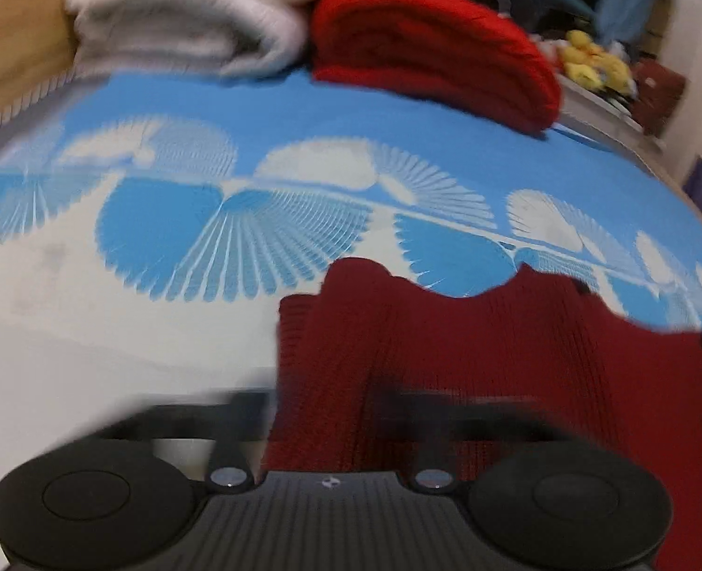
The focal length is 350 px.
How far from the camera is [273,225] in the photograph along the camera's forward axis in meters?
0.289

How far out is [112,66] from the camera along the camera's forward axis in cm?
49.0

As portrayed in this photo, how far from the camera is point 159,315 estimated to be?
0.210 m

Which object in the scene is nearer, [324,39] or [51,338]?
[51,338]

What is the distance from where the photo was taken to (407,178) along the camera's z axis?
386mm

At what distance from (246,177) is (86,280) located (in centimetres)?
18.6

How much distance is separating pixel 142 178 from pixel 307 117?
0.252 m

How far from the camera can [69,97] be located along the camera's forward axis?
43.8 cm

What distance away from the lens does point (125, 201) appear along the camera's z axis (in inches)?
10.94

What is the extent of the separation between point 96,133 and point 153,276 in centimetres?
31.7

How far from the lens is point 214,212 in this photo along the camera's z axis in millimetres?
288

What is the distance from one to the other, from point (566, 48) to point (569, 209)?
3.754 feet

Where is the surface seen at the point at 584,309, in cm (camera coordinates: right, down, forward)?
(17.6, 1.7, 21.9)

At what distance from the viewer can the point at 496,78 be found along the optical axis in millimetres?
553

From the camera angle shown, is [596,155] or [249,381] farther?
[596,155]

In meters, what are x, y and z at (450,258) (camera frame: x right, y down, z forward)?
(0.090, -0.024, 0.305)

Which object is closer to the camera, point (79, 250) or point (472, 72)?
point (79, 250)

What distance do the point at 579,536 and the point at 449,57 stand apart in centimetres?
69.4

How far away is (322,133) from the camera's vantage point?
42.6cm

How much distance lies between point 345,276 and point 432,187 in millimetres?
229

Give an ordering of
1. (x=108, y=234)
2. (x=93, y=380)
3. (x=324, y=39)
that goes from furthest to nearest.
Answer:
(x=324, y=39) → (x=108, y=234) → (x=93, y=380)

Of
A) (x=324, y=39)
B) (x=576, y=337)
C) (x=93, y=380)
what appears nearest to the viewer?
(x=93, y=380)

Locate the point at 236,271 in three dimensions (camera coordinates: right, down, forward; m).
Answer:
(-0.084, -0.010, 0.249)
